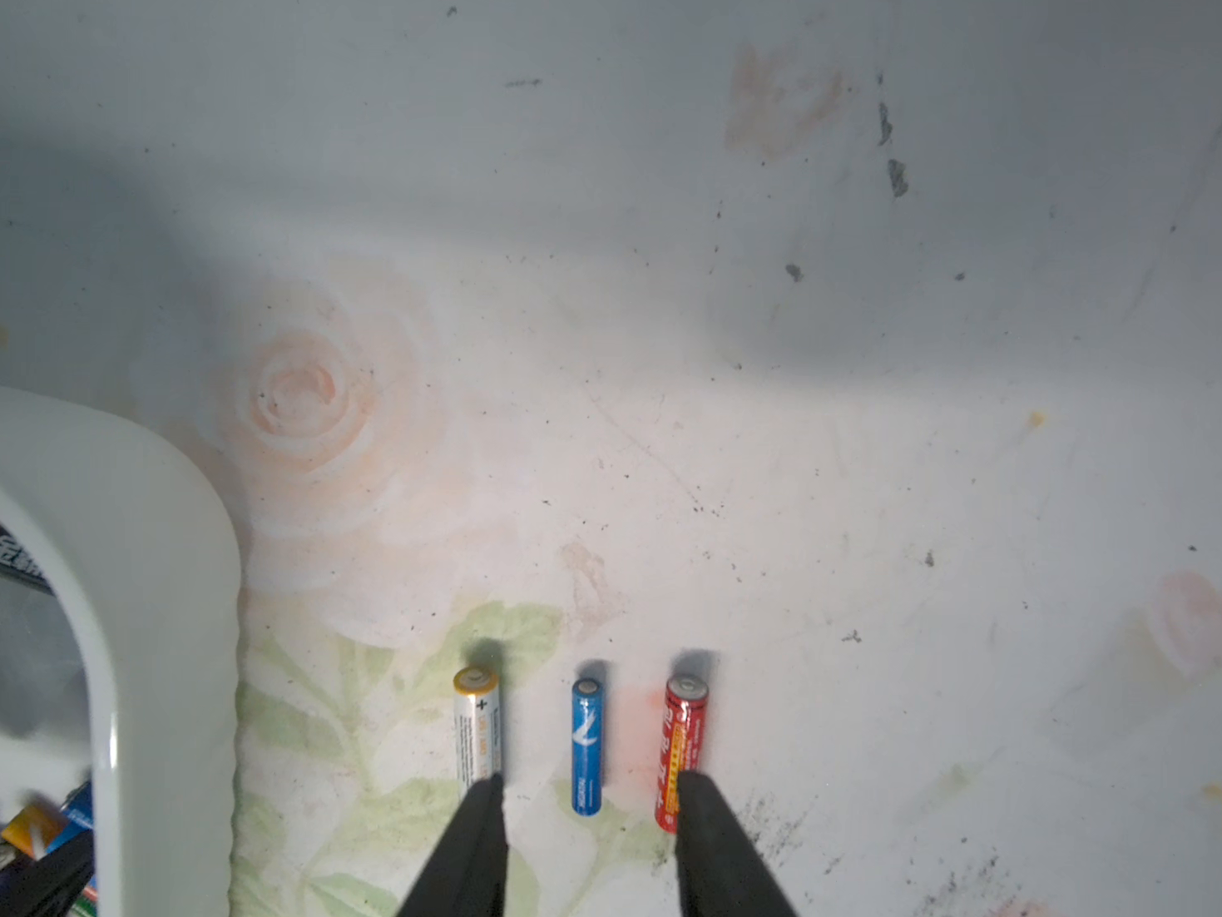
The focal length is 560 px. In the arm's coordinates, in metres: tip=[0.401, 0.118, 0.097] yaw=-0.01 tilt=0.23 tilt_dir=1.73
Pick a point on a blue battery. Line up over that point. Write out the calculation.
Blue battery: pixel (588, 692)
Spot straight below the gripper: (586, 579)
Gap right in the picture ≈ 0.000 m
Gap up in the picture ≈ -0.033 m
Picture right, in the arm's axes = (cos(yaw), sin(yaw)) = (cos(-0.01), sin(-0.01)) = (1.000, -0.010)
Picture up, in the arm's axes = (-sin(yaw), cos(yaw)) = (0.010, 1.000)
Move = gap right × picture right + gap up × picture up = 0.000 × (1.000, -0.010) + (-0.033) × (0.010, 1.000) = (0.000, -0.033) m
New position = tip + move = (0.401, 0.118) + (0.000, -0.033) = (0.401, 0.085) m
Distance to move = √(0.000² + (-0.033)²) = 0.033 m
Lined up before moving (within 0.02 m)? 0.033 ≥ 0.02, so no
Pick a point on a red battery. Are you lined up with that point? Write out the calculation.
Red battery: pixel (688, 692)
Spot straight below the gripper: (586, 579)
Gap right in the picture ≈ 0.032 m
Gap up in the picture ≈ -0.032 m
Picture right, in the arm's axes = (cos(yaw), sin(yaw)) = (cos(-0.01), sin(-0.01)) = (1.000, -0.010)
Picture up, in the arm's axes = (-sin(yaw), cos(yaw)) = (0.010, 1.000)
Move = gap right × picture right + gap up × picture up = 0.032 × (1.000, -0.010) + (-0.032) × (0.010, 1.000) = (0.032, -0.032) m
New position = tip + move = (0.401, 0.118) + (0.032, -0.032) = (0.433, 0.086) m
Distance to move = √(0.032² + (-0.032)²) = 0.045 m
Lined up (within 0.02 m)? 0.045 ≥ 0.02, so no
